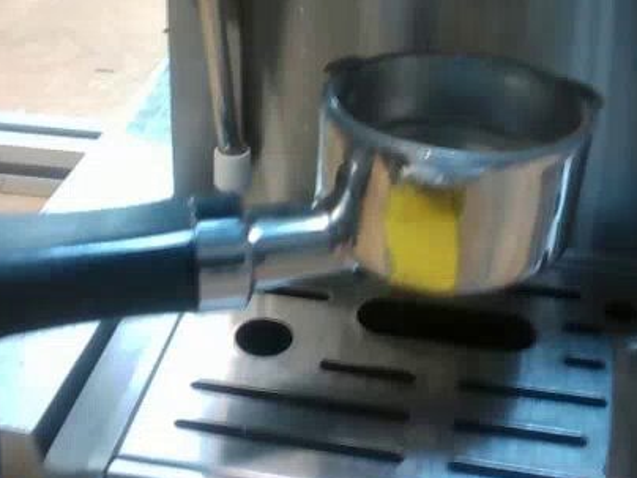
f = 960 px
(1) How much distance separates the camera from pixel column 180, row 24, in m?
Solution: 0.32 m
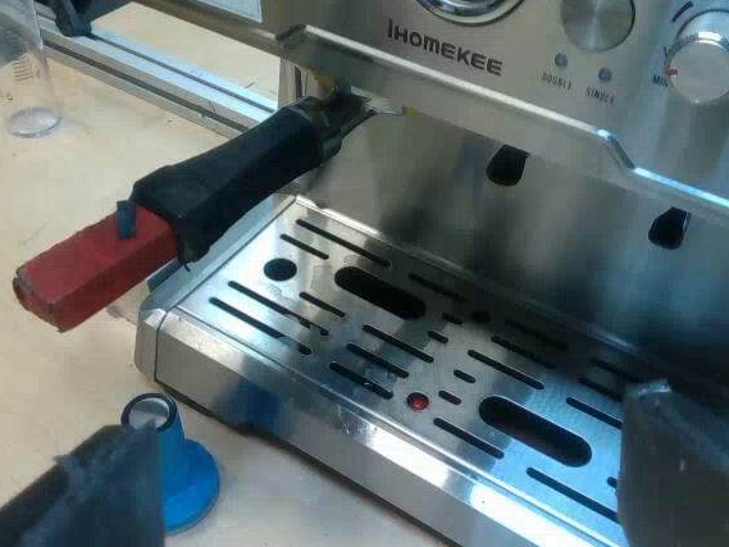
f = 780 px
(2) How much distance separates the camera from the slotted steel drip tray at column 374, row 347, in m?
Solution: 0.41 m
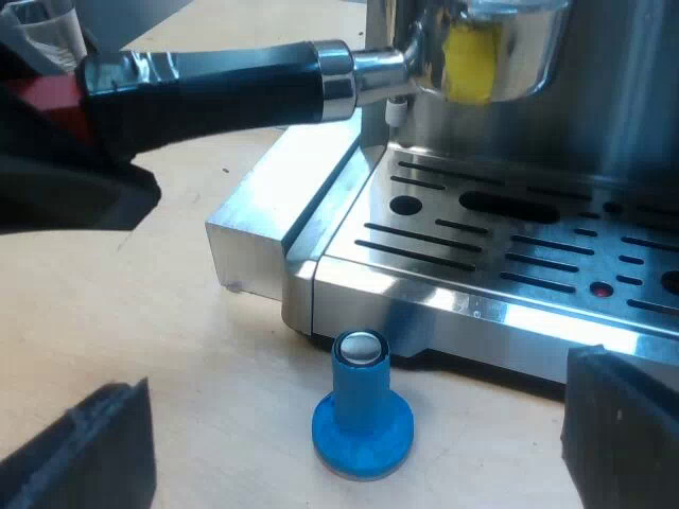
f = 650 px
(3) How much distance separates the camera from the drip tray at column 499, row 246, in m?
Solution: 0.35 m
